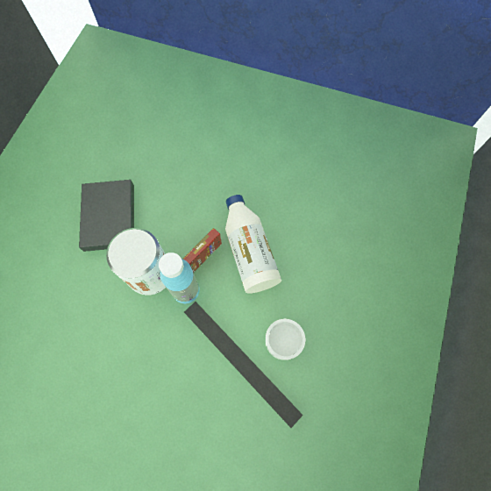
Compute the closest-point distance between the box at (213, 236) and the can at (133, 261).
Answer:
Around 0.021m
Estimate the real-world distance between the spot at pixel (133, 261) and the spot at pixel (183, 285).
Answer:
Around 0.076m
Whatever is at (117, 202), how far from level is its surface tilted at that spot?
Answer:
Around 0 degrees
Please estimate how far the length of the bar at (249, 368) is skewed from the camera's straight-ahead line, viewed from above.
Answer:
Around 45 degrees
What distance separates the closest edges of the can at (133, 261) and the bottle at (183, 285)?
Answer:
Around 0.007m
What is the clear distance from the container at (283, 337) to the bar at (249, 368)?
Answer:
Around 0.028m
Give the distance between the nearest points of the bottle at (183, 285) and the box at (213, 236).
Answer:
Around 0.005m
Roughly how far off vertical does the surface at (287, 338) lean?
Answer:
Around 90 degrees
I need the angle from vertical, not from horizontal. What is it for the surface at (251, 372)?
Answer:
Around 90 degrees
